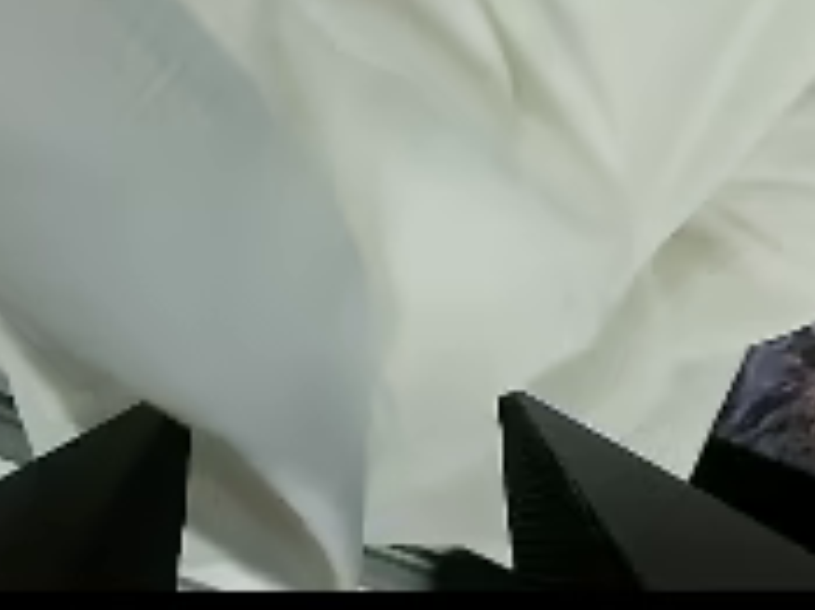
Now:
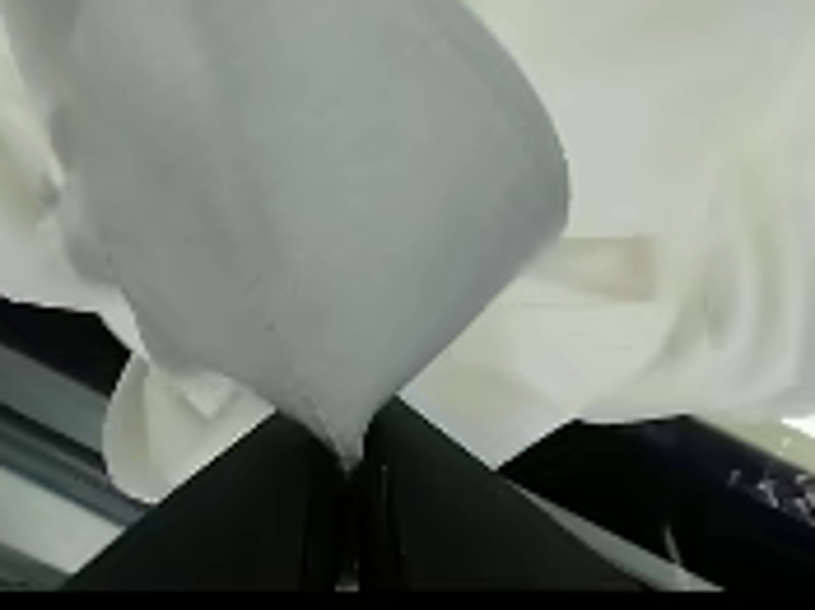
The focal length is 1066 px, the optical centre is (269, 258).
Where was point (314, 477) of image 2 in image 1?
on the gripper
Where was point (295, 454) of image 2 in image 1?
on the gripper
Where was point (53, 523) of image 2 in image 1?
out of view
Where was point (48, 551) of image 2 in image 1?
out of view
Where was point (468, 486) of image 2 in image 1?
on the gripper
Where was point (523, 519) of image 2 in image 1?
on the gripper
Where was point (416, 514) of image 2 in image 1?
on the gripper
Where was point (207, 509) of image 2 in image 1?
on the gripper
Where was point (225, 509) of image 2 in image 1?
on the gripper
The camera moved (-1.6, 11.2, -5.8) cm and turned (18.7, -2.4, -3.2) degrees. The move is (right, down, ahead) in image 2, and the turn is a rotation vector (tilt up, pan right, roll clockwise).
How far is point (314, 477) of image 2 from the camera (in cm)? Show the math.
In image 1: it moves with the camera, so can't triangulate
Depth ≈ 13.3 cm
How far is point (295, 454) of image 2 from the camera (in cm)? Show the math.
In image 1: it moves with the camera, so can't triangulate
Depth ≈ 13.6 cm
